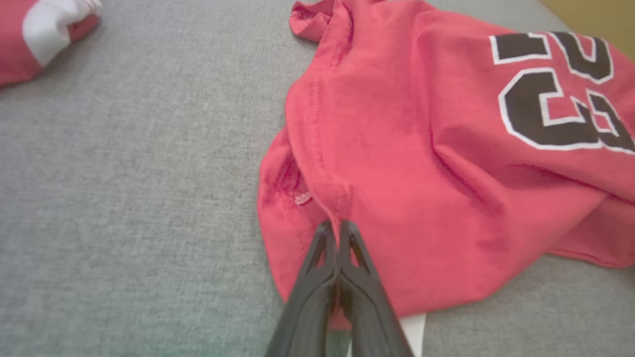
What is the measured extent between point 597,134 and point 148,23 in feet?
0.830

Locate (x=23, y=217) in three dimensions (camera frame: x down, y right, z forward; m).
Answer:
(0.013, -0.098, 0.099)

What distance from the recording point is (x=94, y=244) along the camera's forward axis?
0.098m

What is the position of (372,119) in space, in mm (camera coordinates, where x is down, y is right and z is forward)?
(-30, 28, 152)

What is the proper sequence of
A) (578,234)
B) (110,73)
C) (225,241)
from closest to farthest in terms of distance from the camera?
(225,241) → (578,234) → (110,73)

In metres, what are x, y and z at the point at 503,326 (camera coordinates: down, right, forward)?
(0.058, 0.073, 0.105)

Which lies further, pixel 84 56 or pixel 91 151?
pixel 84 56

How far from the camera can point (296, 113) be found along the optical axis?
14.4 centimetres

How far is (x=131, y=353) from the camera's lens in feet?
0.266

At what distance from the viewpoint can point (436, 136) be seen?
0.150 meters

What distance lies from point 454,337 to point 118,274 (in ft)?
0.383

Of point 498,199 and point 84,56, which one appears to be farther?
point 84,56

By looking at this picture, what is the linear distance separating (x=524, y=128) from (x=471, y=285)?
7.9 centimetres

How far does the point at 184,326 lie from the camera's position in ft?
0.287

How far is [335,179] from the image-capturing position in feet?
0.381

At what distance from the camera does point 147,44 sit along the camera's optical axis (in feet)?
0.570

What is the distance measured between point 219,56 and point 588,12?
37.16 inches

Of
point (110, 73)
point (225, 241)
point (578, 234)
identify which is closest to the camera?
point (225, 241)

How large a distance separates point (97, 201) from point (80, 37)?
113 mm

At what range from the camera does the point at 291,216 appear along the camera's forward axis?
0.372ft

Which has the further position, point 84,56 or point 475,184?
point 84,56

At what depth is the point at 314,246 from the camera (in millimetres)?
87
